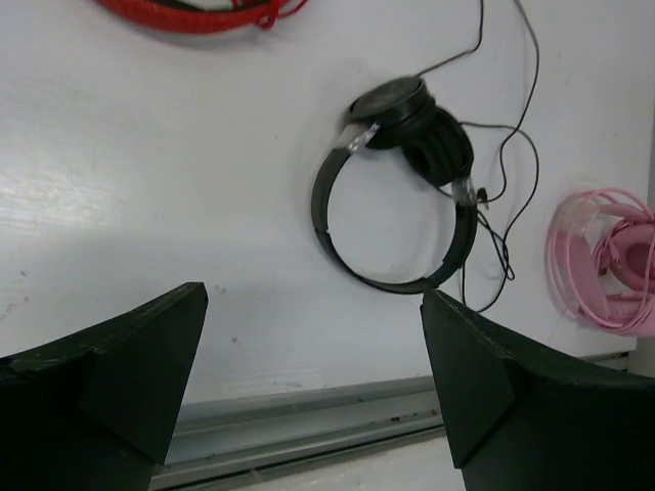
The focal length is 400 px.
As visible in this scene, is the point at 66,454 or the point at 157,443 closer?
the point at 66,454

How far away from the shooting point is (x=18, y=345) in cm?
23.3

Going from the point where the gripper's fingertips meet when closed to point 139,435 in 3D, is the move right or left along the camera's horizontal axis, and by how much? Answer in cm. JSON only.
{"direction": "left", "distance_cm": 4.1}

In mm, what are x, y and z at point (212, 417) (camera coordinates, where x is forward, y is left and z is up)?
(294, 85, -124)

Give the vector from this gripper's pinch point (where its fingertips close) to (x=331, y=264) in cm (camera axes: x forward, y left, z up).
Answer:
(19.3, -0.9, 0.4)

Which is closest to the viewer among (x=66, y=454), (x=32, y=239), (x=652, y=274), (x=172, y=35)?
(x=66, y=454)

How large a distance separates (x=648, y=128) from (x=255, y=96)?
2.252ft

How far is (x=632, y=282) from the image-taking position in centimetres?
52.9

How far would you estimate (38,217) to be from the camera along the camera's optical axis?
0.24 m

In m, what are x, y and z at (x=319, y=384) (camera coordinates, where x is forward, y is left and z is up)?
(0.341, 0.007, -0.115)

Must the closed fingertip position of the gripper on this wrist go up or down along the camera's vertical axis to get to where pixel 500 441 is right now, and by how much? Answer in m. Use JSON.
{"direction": "down", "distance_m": 0.022}

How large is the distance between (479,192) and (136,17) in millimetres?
351

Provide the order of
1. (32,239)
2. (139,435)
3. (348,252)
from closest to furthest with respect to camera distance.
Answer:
1. (139,435)
2. (32,239)
3. (348,252)

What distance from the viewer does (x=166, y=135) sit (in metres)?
0.27

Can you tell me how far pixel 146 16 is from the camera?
239 mm

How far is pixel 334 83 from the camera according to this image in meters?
0.34

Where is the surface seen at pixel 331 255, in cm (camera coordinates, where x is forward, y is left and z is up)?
(33.8, -0.3, -0.5)

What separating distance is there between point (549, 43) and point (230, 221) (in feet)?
1.54

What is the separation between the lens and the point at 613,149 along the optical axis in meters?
0.59

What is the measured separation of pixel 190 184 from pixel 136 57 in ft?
0.29

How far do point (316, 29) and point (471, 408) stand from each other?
0.32 metres

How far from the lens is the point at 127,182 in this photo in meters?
0.26

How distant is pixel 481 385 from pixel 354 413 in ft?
0.97

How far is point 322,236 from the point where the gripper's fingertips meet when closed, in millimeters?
179

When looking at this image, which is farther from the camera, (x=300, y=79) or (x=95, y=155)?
(x=300, y=79)

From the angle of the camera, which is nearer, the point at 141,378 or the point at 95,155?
the point at 141,378

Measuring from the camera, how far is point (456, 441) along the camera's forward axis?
0.352 feet
